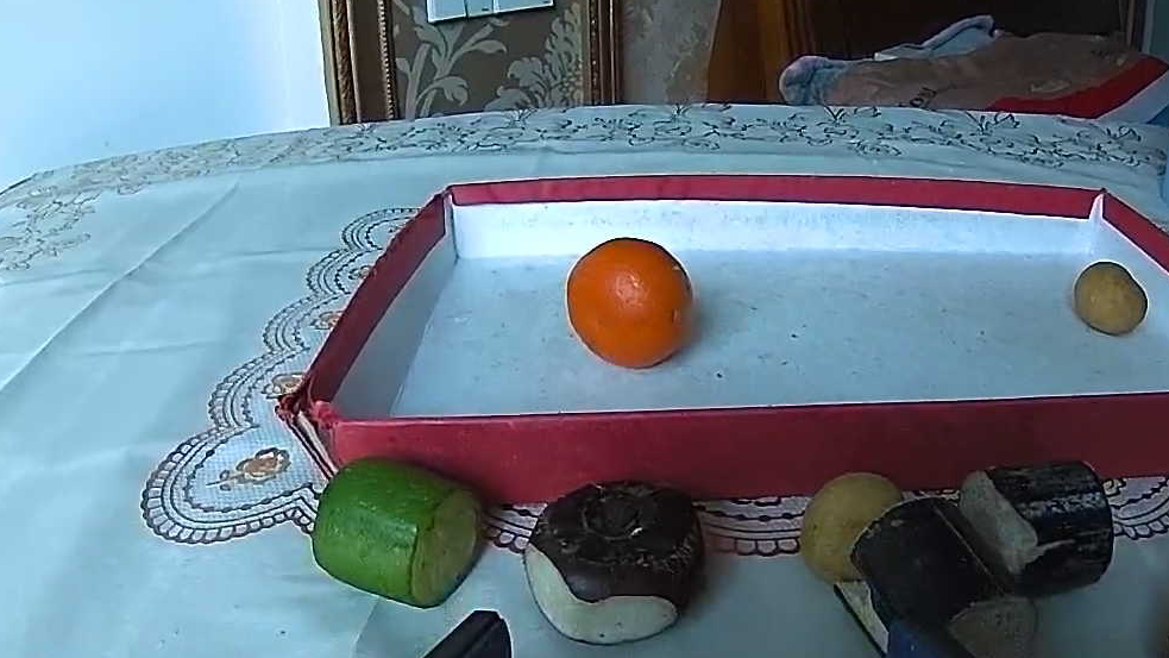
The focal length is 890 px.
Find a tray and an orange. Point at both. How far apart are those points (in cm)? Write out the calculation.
Tray: at (829, 443), depth ≈ 23.0 cm
Orange: at (629, 301), depth ≈ 28.4 cm
Difference in the image plane ≈ 7.1 cm
Depth difference = 28.4 - 23.0 = 5.4 cm
Distance = √(difference in the image plane² + depth difference²) = √(7.1² + 5.4²) = 8.9 cm
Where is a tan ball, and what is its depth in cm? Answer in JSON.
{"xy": [1108, 298], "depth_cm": 32.3}
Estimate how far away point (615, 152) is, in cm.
54.3
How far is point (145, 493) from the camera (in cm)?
23.8
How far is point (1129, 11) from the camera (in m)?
2.794
